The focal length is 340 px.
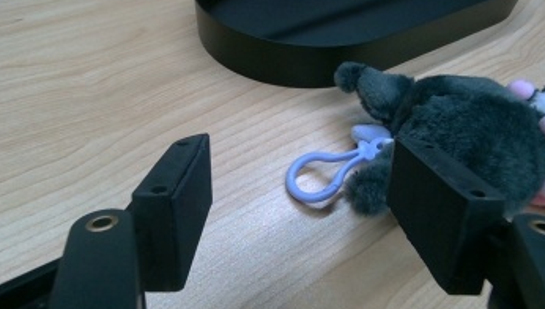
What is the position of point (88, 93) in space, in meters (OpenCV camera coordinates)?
(-0.110, -0.036, 0.201)

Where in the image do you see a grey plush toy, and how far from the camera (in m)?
(460, 128), 0.132 m

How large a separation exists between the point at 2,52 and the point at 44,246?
0.525 ft

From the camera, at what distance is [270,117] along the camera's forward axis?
0.195m

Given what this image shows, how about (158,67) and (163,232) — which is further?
(158,67)

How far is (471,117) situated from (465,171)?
0.219ft

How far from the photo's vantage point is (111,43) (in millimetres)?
235

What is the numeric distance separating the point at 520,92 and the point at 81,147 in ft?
0.690

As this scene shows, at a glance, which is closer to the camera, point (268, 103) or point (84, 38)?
point (268, 103)

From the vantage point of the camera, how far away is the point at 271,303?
0.132m

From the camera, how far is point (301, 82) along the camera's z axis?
0.684 feet

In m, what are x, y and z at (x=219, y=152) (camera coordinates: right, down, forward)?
(-0.027, -0.001, 0.177)

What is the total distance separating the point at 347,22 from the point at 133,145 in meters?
0.180

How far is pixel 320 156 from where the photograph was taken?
17.0cm

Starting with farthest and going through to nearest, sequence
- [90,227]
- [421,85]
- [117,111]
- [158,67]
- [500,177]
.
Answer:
[158,67], [117,111], [421,85], [500,177], [90,227]

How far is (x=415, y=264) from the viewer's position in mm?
144

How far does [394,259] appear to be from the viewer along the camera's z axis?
0.145 meters

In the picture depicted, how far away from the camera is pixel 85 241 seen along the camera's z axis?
0.063 meters
